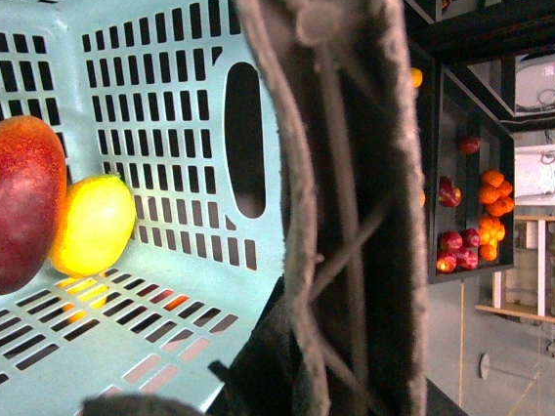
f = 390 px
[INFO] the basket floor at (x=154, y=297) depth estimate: 11.1 in
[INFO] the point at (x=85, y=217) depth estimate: 11.1 in
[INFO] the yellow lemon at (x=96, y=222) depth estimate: 11.2 in
